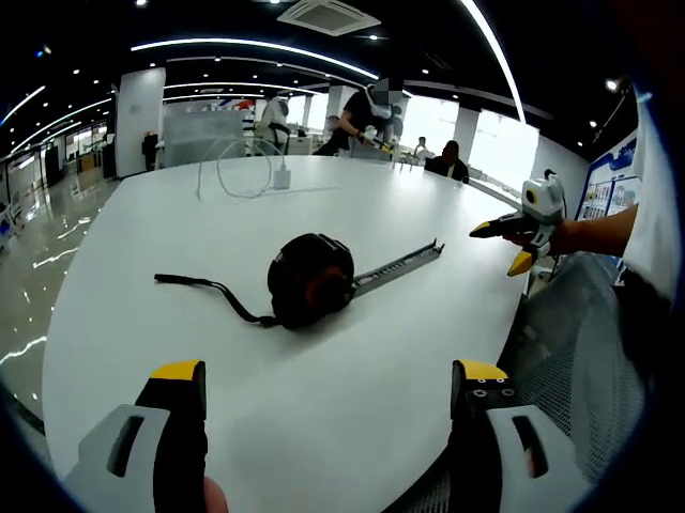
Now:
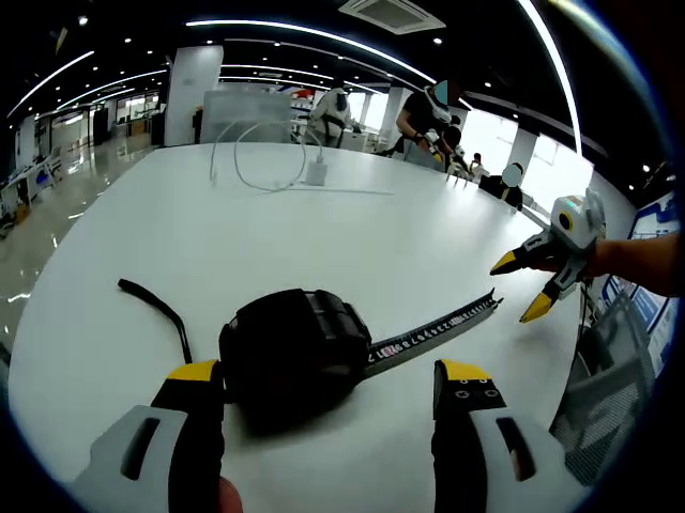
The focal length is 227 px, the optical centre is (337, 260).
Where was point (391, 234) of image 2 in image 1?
[350, 216]
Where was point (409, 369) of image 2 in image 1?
[382, 292]
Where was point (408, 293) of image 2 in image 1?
[370, 251]
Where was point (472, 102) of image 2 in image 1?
[412, 89]
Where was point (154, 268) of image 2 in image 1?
[180, 263]
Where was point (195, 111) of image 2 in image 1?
[143, 137]
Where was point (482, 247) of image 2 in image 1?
[426, 216]
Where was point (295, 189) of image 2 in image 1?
[267, 194]
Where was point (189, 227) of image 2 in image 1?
[195, 232]
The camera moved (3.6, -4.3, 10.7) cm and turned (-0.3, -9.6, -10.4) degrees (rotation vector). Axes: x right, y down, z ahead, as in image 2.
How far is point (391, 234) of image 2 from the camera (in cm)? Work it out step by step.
In image 1: (350, 216)
Lens distortion: small
Corrected for the turn = (350, 216) rotated by (0.3, 9.6, 10.4) degrees = (397, 220)
Shift in y = 220 - 234 = -14 px
Pixels from centre = 220 - 260 = -40 px
Depth = (focal length * move down - pixels from centre * move ahead) / shift = (227 * (-4.3) - (-40) * 10.7) / (-14) = (-976.1 - (-428)) / (-14) = -548.1 / (-14) = 39.1 cm
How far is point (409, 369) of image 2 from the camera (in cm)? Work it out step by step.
In image 1: (382, 292)
Lens distortion: too large to triangulate
Depth by eye ~ 18.3 cm
